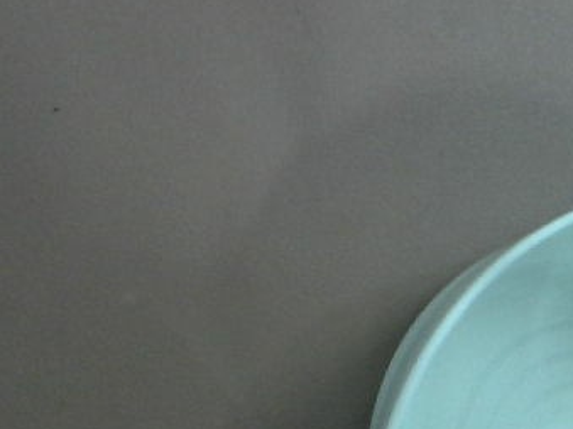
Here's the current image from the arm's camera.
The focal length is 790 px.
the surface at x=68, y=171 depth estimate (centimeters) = 16
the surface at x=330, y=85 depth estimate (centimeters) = 17
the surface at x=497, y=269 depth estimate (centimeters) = 15
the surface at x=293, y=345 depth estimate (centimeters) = 17
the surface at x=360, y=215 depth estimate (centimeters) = 17
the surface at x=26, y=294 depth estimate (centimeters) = 16
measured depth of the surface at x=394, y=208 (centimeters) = 17
